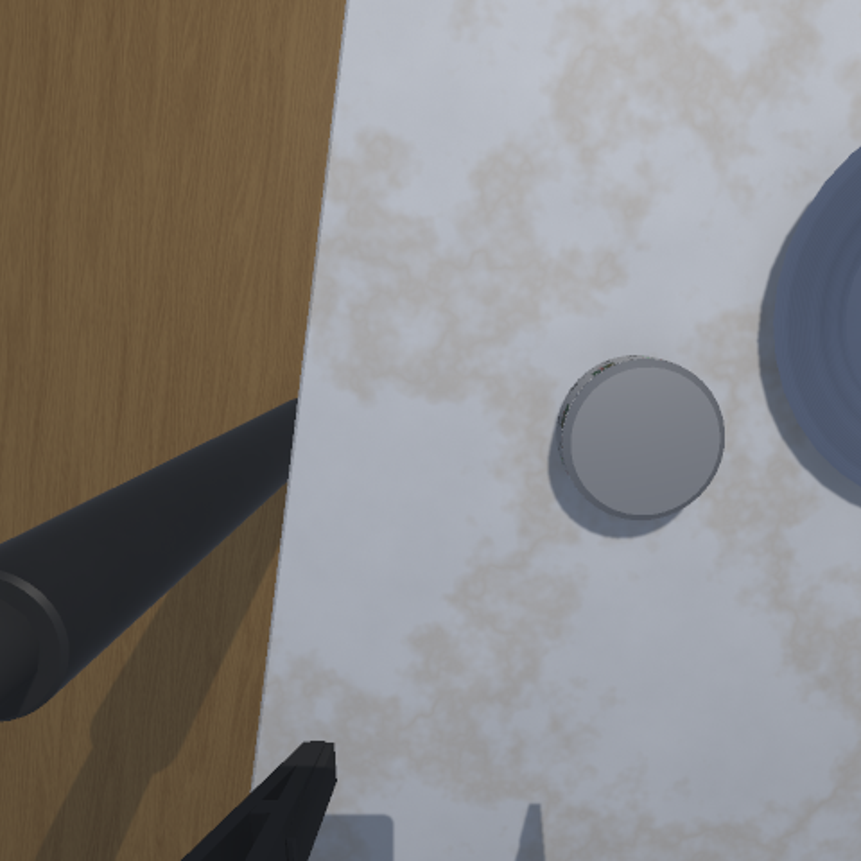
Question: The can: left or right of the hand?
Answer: Right, that's it.

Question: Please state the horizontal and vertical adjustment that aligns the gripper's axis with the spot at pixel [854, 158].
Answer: Shift 15.4 cm right and 14.5 cm up.

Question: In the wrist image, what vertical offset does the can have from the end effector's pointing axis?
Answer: Nudge it 0.6 cm up.

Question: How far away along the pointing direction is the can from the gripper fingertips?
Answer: About 24.9 cm, forward only.

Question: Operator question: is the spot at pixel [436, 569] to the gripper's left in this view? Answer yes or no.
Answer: yes

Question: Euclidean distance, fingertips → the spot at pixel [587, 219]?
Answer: About 30.8 cm.

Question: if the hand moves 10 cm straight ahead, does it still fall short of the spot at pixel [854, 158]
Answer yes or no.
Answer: yes

